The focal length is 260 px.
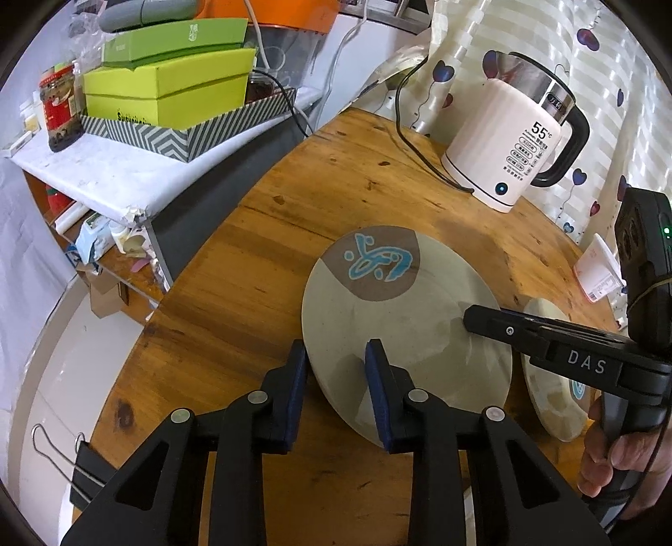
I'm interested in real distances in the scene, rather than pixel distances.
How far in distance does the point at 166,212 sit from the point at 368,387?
0.243 meters

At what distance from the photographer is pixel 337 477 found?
10.3 centimetres

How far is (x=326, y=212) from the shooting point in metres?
0.206

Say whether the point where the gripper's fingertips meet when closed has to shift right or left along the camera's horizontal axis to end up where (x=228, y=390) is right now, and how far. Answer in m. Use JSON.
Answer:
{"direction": "left", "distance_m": 0.053}

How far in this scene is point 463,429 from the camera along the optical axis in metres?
0.063

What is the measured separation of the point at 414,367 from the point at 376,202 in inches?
6.13

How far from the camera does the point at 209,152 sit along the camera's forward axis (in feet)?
0.737

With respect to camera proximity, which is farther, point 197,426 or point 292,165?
point 292,165

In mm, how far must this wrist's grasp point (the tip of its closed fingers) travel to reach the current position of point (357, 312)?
25

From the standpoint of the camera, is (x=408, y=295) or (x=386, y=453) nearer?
(x=386, y=453)

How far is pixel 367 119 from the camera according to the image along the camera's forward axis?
383 mm

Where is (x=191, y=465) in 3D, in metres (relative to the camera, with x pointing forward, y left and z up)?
(0.050, 0.040, -0.051)

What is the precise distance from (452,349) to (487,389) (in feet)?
0.122

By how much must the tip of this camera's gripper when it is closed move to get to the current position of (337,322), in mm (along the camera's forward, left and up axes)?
(1, -2, 14)

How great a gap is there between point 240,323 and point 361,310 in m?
0.069

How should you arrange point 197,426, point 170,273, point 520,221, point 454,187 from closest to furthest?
point 197,426
point 170,273
point 454,187
point 520,221

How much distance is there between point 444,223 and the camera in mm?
248

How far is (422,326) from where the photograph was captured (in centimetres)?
15.4

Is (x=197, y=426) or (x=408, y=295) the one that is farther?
(x=408, y=295)

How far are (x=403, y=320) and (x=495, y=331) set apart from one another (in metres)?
0.060

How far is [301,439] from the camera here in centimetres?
11.1

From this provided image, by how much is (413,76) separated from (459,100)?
0.339 feet

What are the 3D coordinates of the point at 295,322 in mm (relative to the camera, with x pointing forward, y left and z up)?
(146, 22, -23)

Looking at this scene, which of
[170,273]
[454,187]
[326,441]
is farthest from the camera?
[454,187]

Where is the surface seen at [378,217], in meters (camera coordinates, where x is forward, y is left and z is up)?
(0.220, -0.039, 0.057)

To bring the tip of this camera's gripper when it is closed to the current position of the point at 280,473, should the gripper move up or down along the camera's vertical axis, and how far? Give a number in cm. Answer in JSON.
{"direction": "down", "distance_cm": 5.8}

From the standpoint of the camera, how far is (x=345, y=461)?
0.356 ft
